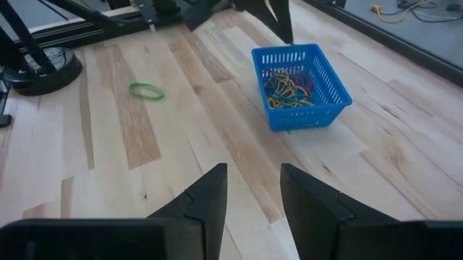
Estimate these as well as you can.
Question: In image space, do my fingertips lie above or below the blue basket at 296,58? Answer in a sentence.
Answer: In the frame, the fingertips are below the blue basket at 296,58.

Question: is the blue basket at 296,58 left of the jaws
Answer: No

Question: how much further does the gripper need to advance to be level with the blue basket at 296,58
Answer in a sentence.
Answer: The forward distance from the fingertips along the gripper's pointing direction to the blue basket at 296,58 is 33.2 centimetres.

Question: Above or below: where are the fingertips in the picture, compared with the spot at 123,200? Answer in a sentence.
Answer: The fingertips appear above the spot at 123,200 in the picture.

